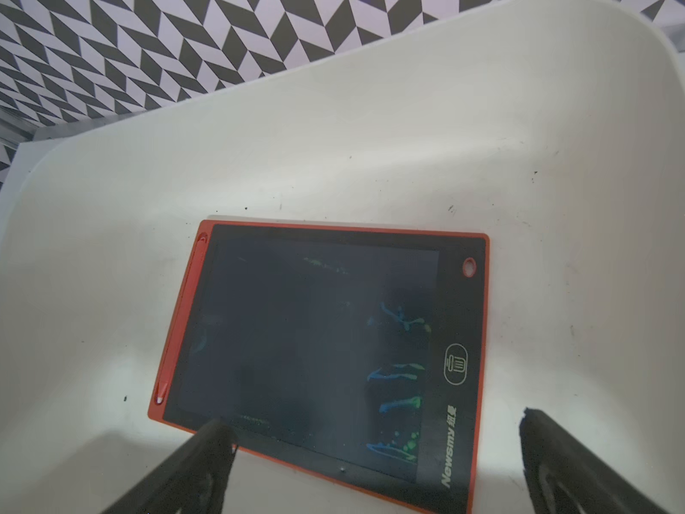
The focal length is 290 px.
<question>Which is farther away in this picture, pixel (12, 168) or pixel (445, 430)?</question>
<answer>pixel (12, 168)</answer>
<question>Range to pixel (318, 46)? Use centimetres. Round it.</question>
<answer>24</answer>
<question>which of pixel (226, 357) and pixel (379, 401) does the camera see from farther away</question>
<answer>pixel (226, 357)</answer>
